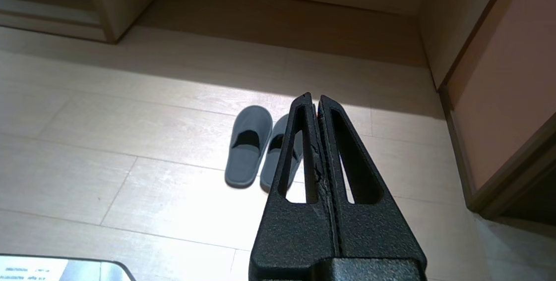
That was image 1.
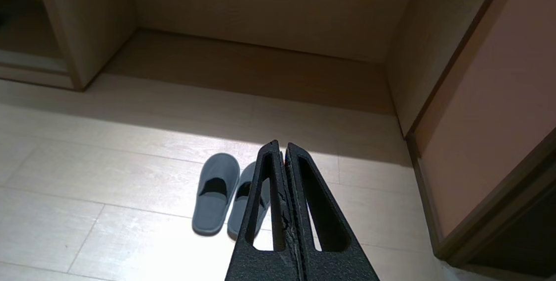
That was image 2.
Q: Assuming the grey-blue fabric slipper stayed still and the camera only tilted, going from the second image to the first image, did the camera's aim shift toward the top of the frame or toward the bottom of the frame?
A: toward the bottom of the frame
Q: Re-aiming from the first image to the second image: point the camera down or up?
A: up
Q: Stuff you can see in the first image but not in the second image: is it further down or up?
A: down
